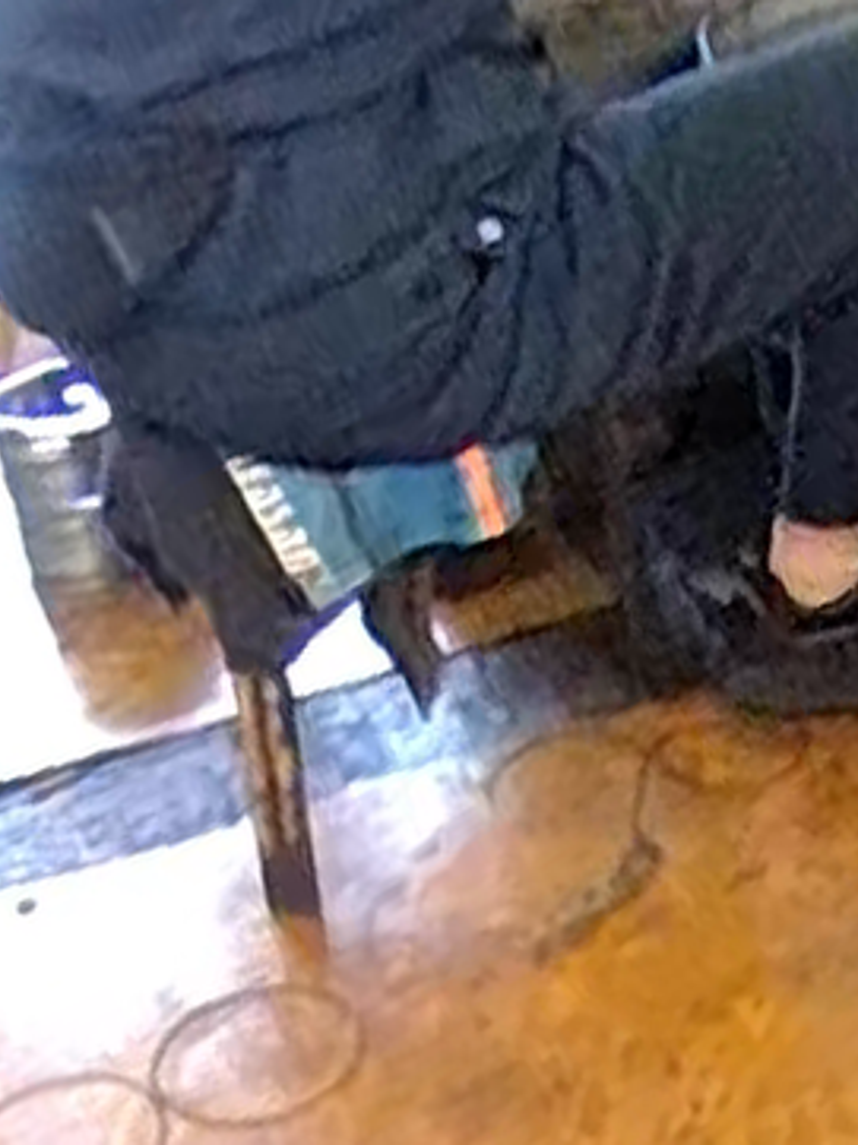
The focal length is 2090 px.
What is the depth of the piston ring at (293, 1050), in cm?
125.3
